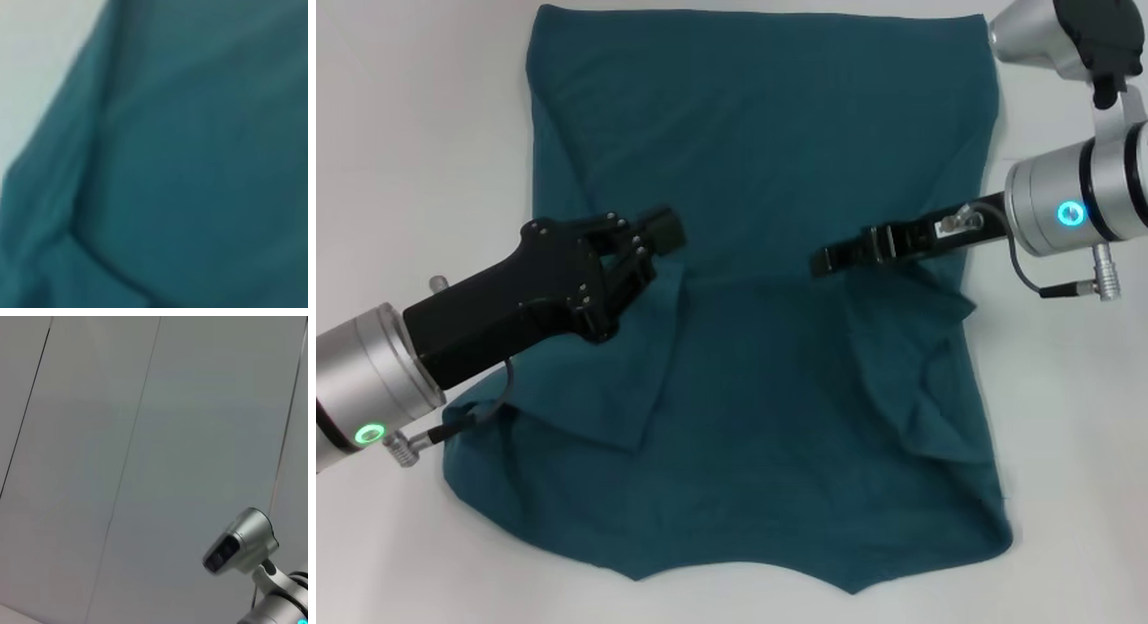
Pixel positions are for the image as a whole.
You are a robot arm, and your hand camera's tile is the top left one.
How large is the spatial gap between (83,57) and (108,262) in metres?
0.183

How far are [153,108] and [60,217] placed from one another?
0.091 m

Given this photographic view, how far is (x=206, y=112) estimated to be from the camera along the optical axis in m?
0.429

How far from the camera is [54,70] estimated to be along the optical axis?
522 mm

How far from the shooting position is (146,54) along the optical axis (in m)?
0.483

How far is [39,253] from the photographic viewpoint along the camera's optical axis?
0.401m

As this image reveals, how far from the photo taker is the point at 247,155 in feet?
1.297

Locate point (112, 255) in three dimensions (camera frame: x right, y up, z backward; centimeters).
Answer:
(-2.2, -5.5, -38.4)

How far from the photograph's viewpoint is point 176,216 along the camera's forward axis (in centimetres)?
38.5

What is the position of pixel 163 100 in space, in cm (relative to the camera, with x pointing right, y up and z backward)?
(0.6, 3.3, -44.8)

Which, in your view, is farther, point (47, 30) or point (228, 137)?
point (47, 30)

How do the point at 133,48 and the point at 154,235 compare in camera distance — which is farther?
the point at 133,48

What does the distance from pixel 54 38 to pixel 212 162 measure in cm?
20.5

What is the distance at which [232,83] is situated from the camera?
436 millimetres

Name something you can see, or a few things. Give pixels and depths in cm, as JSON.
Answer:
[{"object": "blue shirt", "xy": [266, 186], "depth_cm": 37.8}]

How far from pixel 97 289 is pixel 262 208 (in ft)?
0.313

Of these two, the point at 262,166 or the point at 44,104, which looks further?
the point at 44,104

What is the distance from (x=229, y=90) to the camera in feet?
1.422
